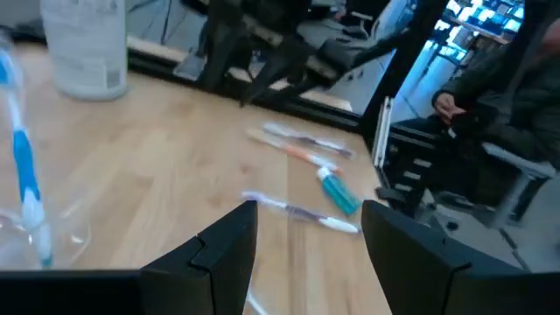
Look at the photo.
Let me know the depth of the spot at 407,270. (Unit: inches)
2.9in
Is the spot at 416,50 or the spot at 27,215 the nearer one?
the spot at 27,215
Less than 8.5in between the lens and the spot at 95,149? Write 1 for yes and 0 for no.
0
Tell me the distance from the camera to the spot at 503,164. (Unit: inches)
26.7in
